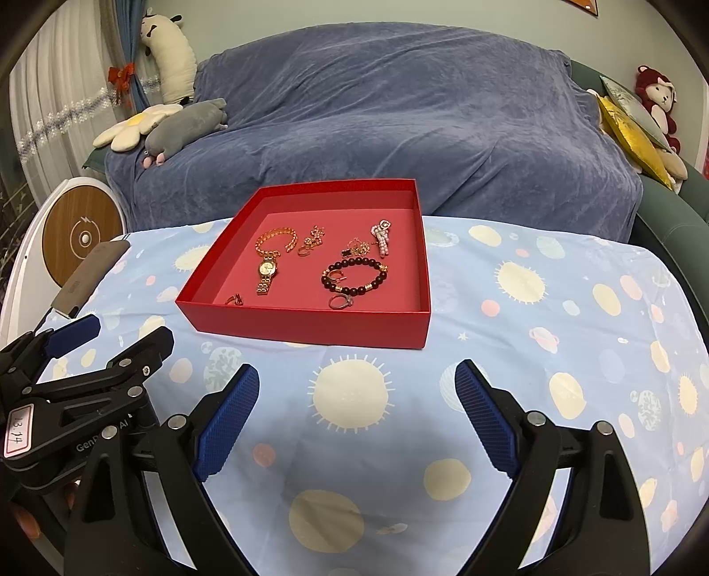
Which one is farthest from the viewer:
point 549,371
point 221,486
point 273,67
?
point 273,67

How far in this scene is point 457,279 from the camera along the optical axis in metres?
0.285

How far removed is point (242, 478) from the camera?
158mm

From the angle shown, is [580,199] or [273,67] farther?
[273,67]

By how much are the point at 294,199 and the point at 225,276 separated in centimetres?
16.4

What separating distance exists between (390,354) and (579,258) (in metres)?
0.315

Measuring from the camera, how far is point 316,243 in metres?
0.348

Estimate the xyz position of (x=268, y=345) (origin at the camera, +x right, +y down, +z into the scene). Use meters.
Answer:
(-0.081, 0.055, 0.243)

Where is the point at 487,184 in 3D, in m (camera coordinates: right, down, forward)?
(0.382, -0.298, 0.684)

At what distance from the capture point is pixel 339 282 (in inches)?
11.61

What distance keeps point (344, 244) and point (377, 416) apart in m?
0.217

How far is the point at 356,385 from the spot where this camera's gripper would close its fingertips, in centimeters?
9.3

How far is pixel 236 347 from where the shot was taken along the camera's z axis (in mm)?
242

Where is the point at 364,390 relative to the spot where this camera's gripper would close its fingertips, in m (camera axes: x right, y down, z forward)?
(0.007, 0.046, 0.079)

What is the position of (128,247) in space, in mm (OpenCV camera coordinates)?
(-465, -82, 414)

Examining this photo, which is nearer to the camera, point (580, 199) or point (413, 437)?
point (413, 437)

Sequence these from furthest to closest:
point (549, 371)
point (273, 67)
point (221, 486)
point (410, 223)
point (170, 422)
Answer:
point (273, 67), point (410, 223), point (549, 371), point (221, 486), point (170, 422)

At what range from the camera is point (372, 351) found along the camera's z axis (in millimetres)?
232

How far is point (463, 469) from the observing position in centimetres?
15.4

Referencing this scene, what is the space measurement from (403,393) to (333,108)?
1.085 meters

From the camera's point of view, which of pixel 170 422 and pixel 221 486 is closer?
pixel 170 422

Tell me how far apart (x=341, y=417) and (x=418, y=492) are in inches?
3.32

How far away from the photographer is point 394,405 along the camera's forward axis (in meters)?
0.198

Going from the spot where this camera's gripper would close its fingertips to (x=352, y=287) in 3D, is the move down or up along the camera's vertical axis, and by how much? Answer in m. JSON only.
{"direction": "up", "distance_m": 0.036}

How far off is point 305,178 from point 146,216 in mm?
769

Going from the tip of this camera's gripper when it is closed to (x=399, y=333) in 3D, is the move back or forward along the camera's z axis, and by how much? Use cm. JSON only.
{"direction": "forward", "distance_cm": 8.4}

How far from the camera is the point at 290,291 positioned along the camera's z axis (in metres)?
0.293
